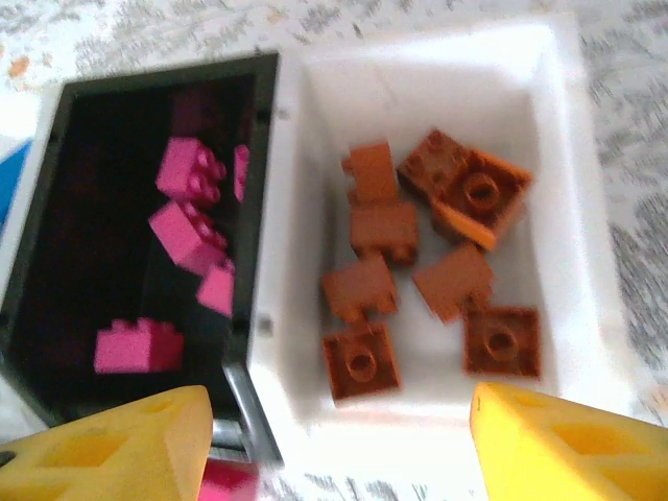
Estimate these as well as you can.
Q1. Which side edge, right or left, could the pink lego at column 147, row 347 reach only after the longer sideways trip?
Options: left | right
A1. right

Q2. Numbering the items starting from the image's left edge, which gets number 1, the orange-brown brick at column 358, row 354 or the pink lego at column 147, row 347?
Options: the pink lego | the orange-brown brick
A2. the pink lego

